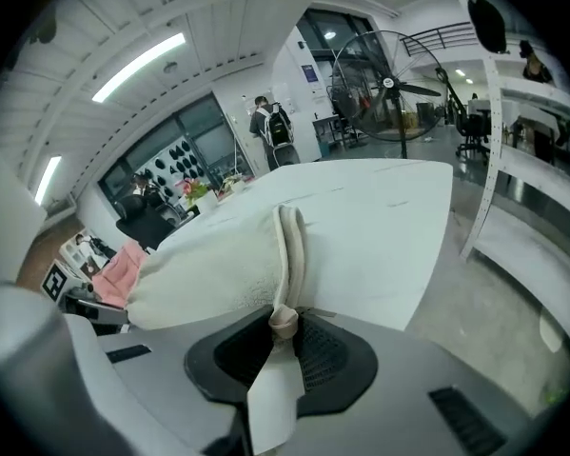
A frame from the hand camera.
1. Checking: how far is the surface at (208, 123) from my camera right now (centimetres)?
The z-distance from the camera to the surface at (208, 123) is 256.6 centimetres.
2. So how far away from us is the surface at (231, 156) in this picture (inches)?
The z-distance from the camera to the surface at (231, 156) is 117.2 inches.
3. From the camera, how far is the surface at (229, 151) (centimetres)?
In this image, the depth of the surface at (229, 151) is roughly 292.9 centimetres.
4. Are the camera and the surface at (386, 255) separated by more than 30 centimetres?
No.
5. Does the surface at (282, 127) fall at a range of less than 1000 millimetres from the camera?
No.
